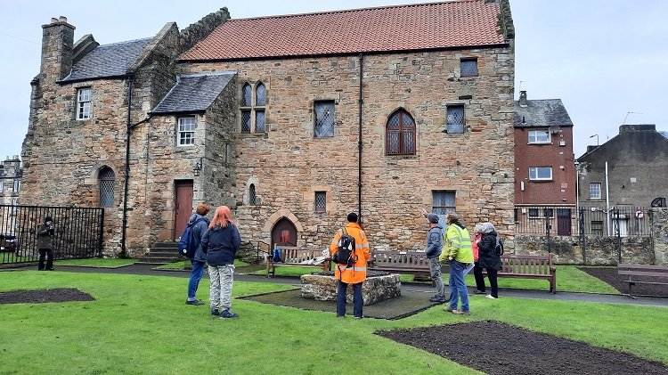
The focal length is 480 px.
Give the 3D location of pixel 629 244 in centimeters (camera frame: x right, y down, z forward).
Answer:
(1190, 230, 1927)

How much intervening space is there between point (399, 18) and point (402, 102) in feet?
19.2

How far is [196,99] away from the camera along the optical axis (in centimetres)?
1972

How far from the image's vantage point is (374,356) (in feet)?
18.6

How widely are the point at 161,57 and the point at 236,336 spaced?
687 inches

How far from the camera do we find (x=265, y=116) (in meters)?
20.8

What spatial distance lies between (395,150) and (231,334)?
1398 cm

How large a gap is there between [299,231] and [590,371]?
15092 millimetres

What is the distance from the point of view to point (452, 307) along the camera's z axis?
351 inches

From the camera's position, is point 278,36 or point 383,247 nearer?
point 383,247

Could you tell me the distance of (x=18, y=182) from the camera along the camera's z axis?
53.8m

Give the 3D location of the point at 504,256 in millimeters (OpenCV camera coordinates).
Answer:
(4598, 1873, 12891)

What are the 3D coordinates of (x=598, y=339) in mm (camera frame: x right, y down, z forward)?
(3842, 2208, 6934)

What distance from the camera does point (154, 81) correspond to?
20031mm

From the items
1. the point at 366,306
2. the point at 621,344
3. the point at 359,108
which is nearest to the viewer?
the point at 621,344

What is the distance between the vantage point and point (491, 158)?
18531mm

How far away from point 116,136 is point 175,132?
3133 millimetres

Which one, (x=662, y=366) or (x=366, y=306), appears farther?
(x=366, y=306)

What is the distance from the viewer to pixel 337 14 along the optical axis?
80.5 feet

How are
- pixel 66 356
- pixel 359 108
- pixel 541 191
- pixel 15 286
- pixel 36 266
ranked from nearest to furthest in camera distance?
pixel 66 356 < pixel 15 286 < pixel 36 266 < pixel 359 108 < pixel 541 191

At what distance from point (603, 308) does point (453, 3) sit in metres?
18.0

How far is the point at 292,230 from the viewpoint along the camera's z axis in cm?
2031
